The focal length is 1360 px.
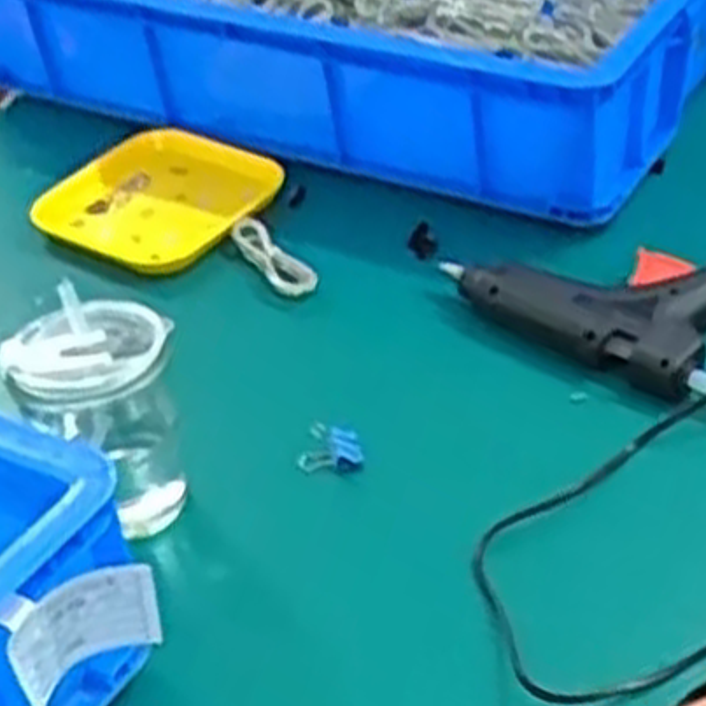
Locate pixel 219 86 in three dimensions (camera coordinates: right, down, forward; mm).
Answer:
(-90, -180, 941)

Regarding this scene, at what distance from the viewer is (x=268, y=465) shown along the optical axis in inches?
28.68

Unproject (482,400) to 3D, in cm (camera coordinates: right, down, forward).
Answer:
(7.0, 2.5, 73.2)

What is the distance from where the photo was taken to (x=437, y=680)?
0.64 m

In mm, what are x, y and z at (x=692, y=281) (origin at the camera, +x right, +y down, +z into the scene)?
(185, -39, 734)

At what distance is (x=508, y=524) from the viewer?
673mm

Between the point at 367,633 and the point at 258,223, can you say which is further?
the point at 258,223

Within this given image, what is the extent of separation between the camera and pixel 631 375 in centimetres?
72.0

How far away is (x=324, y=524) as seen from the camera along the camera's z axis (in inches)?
27.66

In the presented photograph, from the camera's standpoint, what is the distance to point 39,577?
56.6 cm

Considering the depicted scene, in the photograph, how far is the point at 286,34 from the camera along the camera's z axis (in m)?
0.88

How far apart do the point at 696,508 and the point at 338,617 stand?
18.7 cm

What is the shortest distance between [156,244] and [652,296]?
0.33 meters

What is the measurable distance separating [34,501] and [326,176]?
0.37 m

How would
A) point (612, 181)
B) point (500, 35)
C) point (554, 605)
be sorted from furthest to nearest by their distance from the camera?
point (500, 35), point (612, 181), point (554, 605)

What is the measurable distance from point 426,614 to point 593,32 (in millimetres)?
458

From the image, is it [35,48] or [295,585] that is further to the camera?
[35,48]

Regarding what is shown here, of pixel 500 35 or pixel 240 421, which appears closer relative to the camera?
pixel 240 421

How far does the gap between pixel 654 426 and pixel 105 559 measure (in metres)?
0.29

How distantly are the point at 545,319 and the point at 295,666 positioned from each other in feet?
0.76

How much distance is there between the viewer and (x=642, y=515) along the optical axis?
67.2 cm

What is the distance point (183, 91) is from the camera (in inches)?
37.87

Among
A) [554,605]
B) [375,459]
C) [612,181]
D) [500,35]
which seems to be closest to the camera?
[554,605]
